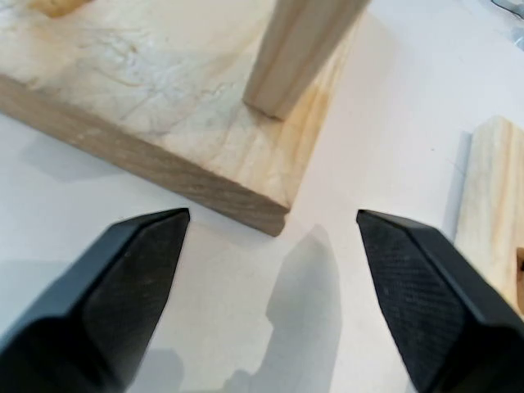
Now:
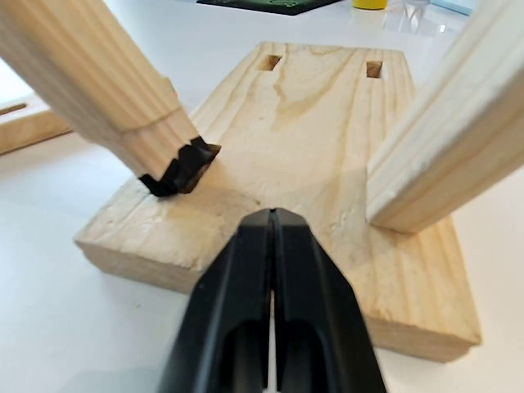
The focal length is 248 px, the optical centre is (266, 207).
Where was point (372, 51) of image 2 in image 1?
out of view
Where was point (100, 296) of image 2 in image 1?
out of view
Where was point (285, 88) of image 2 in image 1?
out of view
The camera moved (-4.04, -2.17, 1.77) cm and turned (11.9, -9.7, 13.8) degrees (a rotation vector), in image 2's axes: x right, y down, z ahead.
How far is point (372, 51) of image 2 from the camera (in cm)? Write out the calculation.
Same point in image 1: out of view, so can't triangulate
Depth by eye ~ 23.0 cm
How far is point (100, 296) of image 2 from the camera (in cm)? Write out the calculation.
Same point in image 1: out of view, so can't triangulate
Depth by eye ~ 10.2 cm
